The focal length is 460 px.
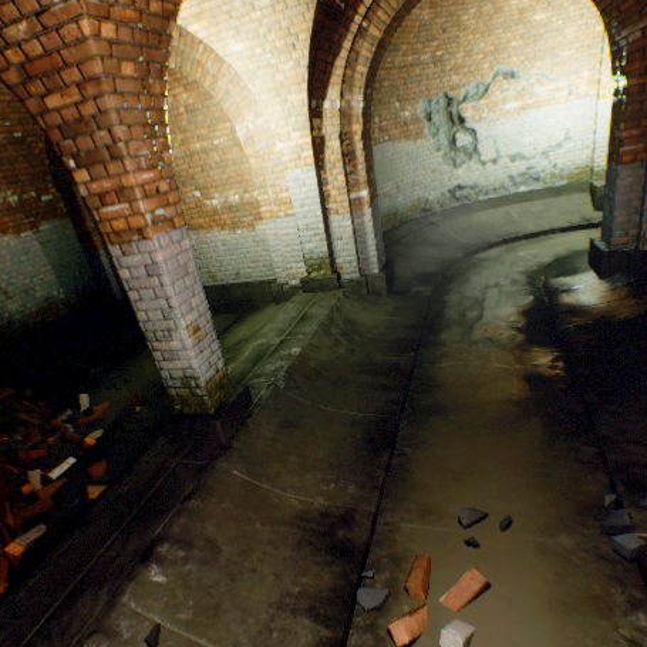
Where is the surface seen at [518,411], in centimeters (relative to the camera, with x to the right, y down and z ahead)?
(188, 87, 441)

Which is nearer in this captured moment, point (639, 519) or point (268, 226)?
point (639, 519)

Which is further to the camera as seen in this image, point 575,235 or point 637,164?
point 575,235

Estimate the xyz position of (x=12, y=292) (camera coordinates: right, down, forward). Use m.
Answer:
(-5.17, -0.49, 7.44)

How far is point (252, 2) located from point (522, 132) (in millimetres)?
7149

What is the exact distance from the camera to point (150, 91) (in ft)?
10.9

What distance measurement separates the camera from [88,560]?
2.88 metres

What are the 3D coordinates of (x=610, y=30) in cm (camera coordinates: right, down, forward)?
(344, -347, 596)

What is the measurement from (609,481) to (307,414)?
2.57m

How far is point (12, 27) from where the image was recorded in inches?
110

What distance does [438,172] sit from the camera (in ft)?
34.5

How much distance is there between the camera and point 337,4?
612 cm

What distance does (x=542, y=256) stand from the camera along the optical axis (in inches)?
340

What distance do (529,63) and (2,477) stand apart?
1152 centimetres

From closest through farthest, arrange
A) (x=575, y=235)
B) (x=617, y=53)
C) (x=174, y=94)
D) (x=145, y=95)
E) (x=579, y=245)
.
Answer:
(x=145, y=95), (x=617, y=53), (x=174, y=94), (x=579, y=245), (x=575, y=235)

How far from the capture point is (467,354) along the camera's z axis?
5661mm

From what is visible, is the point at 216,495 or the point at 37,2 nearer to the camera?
the point at 37,2

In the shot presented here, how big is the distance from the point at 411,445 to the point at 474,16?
866 centimetres

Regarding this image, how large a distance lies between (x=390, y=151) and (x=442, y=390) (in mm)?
6163

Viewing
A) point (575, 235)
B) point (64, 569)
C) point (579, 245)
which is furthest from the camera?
point (575, 235)

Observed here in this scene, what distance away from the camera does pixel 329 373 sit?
17.3 ft

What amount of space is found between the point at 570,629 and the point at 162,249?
3.61m

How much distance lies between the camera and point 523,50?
9.87 metres
